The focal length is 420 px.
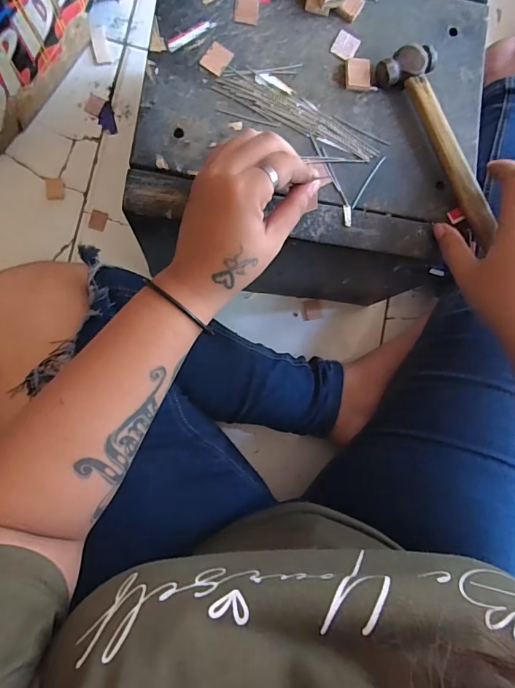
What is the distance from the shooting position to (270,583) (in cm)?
19.9

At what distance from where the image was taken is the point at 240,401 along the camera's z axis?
43.8 centimetres

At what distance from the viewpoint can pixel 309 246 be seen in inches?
13.52

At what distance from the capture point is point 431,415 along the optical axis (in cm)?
39.2

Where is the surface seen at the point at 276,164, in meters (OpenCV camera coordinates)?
(0.011, -0.110, 0.257)

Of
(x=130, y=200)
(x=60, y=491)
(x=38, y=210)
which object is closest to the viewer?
(x=60, y=491)

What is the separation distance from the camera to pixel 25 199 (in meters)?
0.500

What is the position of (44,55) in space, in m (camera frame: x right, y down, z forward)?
(-0.240, -0.325, 0.469)

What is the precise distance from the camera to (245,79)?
0.330 metres

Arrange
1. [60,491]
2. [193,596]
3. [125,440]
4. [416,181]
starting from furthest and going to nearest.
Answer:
[416,181] > [125,440] > [60,491] > [193,596]

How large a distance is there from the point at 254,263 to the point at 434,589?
0.675 ft

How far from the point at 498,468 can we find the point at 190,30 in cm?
45.1

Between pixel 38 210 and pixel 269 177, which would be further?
pixel 38 210

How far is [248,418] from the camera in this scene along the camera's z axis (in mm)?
451

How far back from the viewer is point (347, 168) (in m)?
0.336

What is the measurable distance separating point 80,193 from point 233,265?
0.342m

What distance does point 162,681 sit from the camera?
160 millimetres

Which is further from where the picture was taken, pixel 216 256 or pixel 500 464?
pixel 500 464

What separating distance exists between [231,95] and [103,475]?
295 millimetres

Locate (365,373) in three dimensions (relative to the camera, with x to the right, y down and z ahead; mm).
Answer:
(126, 35, 487)

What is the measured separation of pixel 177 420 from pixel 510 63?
0.624 m

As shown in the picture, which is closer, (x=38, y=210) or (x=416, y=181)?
(x=416, y=181)

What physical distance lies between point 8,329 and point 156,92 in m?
0.220
